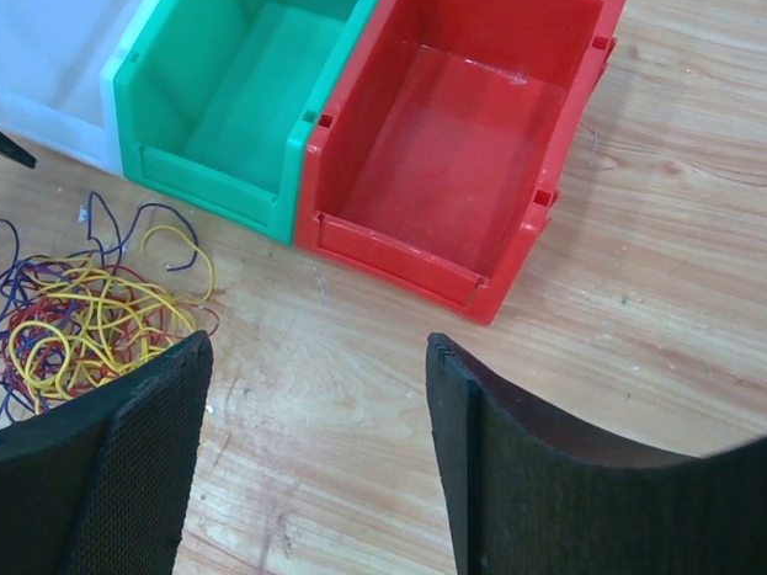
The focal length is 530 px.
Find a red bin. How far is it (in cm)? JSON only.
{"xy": [442, 137], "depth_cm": 34.2}
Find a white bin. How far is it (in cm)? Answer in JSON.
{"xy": [51, 33], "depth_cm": 37.3}
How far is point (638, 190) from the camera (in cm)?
31.9
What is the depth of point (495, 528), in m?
0.084
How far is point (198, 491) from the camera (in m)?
0.312
